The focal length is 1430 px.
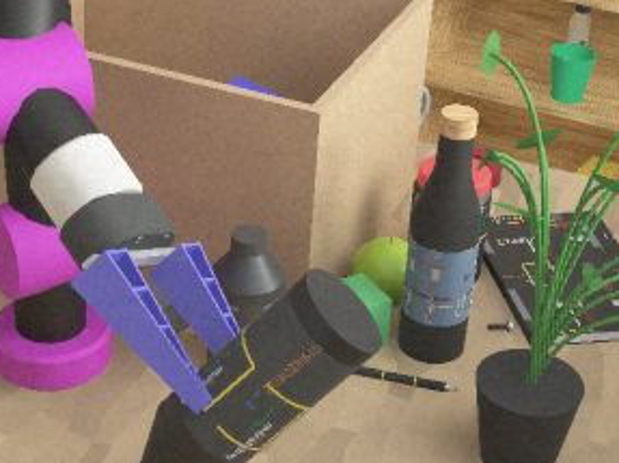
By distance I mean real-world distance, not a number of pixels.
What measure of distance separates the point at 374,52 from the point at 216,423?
461 millimetres

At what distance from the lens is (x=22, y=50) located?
0.991 meters

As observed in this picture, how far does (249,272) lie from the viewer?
3.821ft

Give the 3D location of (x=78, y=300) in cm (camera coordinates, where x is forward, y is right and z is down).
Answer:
(118.0, -18.9, 5.6)

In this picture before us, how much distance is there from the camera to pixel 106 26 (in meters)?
1.555

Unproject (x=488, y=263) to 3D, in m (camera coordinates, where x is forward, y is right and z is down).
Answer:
(1.384, 0.173, 0.031)

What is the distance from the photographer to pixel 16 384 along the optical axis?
118.7cm

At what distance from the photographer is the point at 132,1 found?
152.6cm

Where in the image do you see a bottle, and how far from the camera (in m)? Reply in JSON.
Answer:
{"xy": [443, 248], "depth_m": 1.190}

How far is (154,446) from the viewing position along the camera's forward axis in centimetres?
95.0

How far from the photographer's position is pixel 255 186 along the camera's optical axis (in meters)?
1.218

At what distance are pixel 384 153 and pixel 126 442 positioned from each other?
1.321ft

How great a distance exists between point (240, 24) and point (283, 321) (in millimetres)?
652

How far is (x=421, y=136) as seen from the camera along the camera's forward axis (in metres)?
2.828
